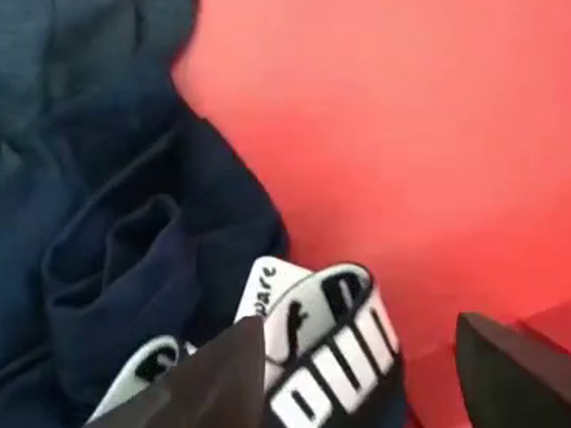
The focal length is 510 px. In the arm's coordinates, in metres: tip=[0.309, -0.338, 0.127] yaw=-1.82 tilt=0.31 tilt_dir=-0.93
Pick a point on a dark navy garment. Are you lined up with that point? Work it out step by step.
Dark navy garment: pixel (95, 261)
Spot straight below the gripper: (306, 300)
Offset right in the image ~ -0.067 m
Offset up in the image ~ 0.011 m
Image right, in the arm's axes = (cos(yaw), sin(yaw)) = (cos(-1.82), sin(-1.82)) = (-0.247, -0.969)
Image up, in the arm's axes = (-sin(yaw), cos(yaw)) = (0.969, -0.247)
Move = offset right * image right + offset up * image up = -0.067 * (-0.247, -0.969) + 0.011 * (0.969, -0.247) = (0.027, 0.062) m
Target = tip + move = (0.309, -0.338) + (0.027, 0.062) = (0.336, -0.276) m
Distance to move = sqrt(0.027**2 + 0.062**2) = 0.068 m
Lined up (within 0.02 m)? 0.068 >= 0.02, so no
